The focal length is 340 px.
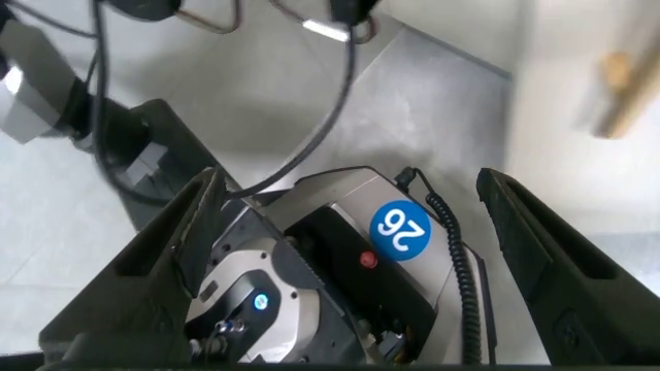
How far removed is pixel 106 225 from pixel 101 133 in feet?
1.170

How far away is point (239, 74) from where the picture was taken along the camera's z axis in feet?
2.334

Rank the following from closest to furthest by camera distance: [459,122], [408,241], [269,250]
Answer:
[269,250], [408,241], [459,122]

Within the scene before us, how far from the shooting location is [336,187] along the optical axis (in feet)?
2.000

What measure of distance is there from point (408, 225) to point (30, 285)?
2.527ft

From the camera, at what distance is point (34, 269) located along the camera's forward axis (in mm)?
668

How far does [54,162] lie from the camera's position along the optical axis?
0.570 meters

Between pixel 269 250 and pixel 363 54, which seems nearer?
pixel 269 250

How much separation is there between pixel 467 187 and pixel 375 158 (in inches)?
8.96

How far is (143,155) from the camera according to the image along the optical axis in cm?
47.3

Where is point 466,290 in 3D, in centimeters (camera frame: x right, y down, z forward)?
(19.1, 14.2, 45.2)

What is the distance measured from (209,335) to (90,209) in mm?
456

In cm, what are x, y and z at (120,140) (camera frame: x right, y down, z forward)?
(-27.8, -6.2, 45.0)

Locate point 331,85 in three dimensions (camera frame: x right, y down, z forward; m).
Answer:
(0.014, -0.267, 0.880)

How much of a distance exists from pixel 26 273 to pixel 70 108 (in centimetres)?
49.1

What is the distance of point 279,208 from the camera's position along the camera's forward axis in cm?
66.3

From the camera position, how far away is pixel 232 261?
393 mm

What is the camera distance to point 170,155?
0.470 m

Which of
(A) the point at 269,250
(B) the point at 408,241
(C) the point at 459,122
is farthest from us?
(C) the point at 459,122

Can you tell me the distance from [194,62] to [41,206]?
0.382 m

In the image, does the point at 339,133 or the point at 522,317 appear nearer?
the point at 522,317

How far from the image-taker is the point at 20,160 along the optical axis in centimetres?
54.0
